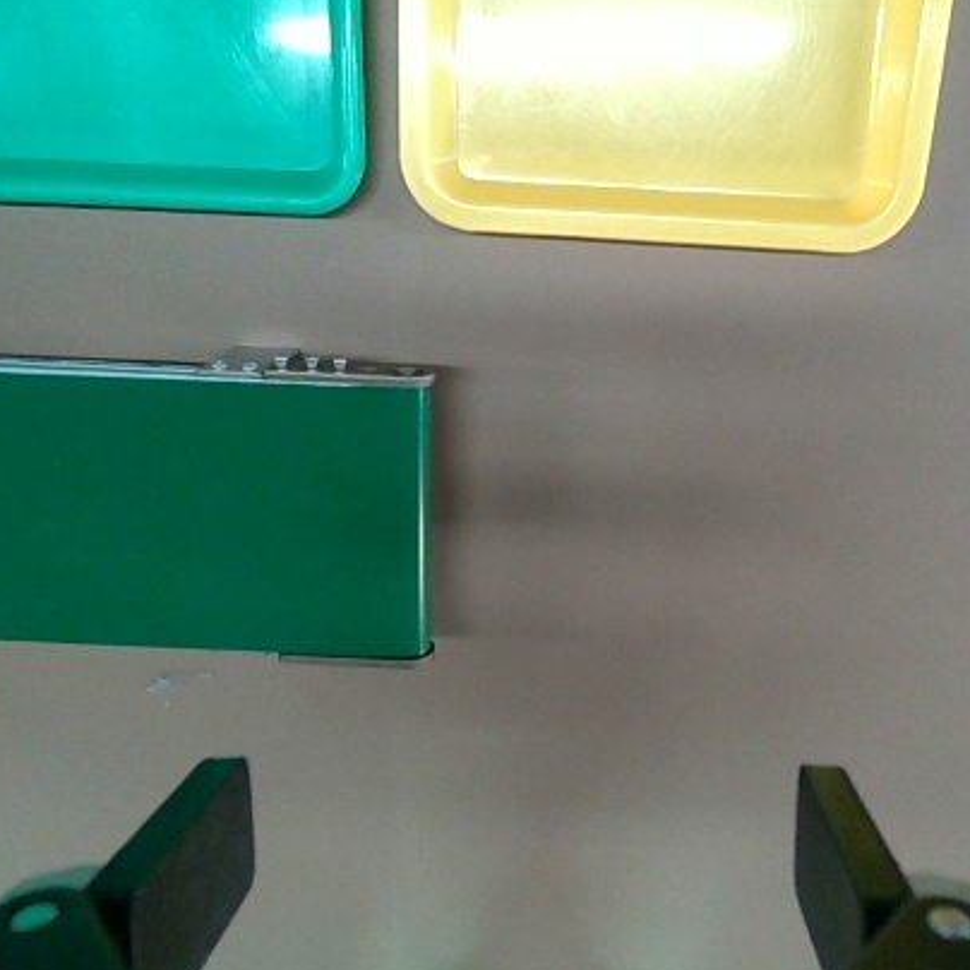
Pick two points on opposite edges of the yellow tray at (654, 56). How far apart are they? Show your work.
Actual size ≈ 26.2 cm
Opposite edges: (402, 61), (939, 61)
Size in the image = 939 - 402 = 537 px
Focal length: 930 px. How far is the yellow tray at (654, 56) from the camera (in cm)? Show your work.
Depth = focal length · actual size / size in the image = 930 · 26.2 / 537 = 45.4 cm
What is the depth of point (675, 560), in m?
0.558
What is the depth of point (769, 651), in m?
0.577
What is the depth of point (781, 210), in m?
0.487
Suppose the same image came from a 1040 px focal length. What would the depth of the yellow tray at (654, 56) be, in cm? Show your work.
Depth = focal length · actual size / size in the image = 1040 · 26.2 / 537 = 50.7 cm
